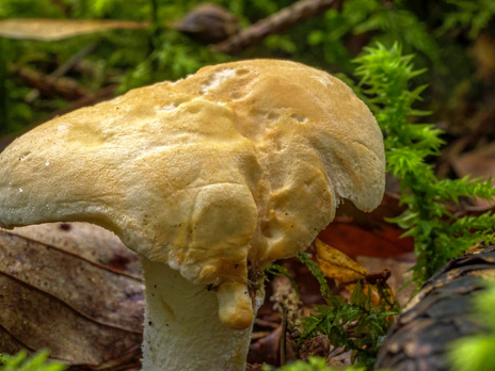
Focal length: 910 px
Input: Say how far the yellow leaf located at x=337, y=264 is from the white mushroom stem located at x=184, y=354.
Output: 0.045 m
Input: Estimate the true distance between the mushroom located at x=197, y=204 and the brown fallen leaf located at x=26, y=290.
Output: 0.065 m
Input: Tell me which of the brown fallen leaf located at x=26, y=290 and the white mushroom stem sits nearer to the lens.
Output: the white mushroom stem
